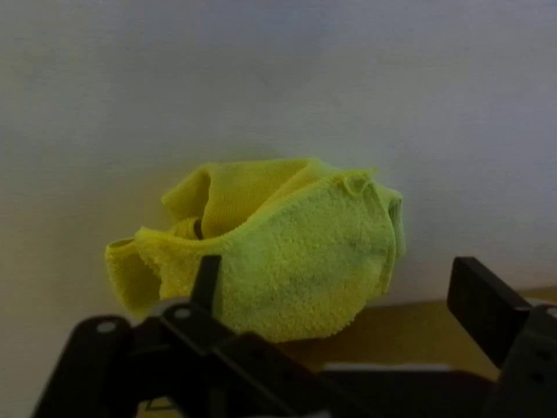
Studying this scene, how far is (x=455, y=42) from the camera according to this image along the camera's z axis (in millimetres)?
266

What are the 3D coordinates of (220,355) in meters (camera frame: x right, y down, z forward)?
(-0.012, 0.031, 0.090)

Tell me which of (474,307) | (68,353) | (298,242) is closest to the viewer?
(68,353)

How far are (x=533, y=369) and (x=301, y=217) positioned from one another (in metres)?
0.151

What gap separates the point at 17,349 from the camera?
1.324 feet

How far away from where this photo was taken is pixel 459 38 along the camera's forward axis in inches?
10.45

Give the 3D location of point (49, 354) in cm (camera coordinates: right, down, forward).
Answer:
(-22.3, 14.1, 40.2)

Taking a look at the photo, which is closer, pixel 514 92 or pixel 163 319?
pixel 163 319

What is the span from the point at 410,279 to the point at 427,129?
119 mm

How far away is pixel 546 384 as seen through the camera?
85mm

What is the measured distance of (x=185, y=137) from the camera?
303mm

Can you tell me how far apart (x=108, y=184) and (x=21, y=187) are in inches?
2.90

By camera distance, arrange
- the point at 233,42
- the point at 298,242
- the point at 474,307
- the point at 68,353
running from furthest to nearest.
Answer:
the point at 233,42 > the point at 298,242 > the point at 474,307 > the point at 68,353

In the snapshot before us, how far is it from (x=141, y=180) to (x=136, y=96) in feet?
0.206

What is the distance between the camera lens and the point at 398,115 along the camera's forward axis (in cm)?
28.6

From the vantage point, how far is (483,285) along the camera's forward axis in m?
0.141

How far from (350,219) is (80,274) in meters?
0.249

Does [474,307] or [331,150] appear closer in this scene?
[474,307]

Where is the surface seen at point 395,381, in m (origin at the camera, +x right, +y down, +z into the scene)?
(0.025, 0.037, 0.093)

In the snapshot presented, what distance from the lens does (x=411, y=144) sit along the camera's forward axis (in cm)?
29.4

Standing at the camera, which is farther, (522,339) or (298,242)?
(298,242)

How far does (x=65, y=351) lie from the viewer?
97 millimetres

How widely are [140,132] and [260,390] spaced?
25.9cm
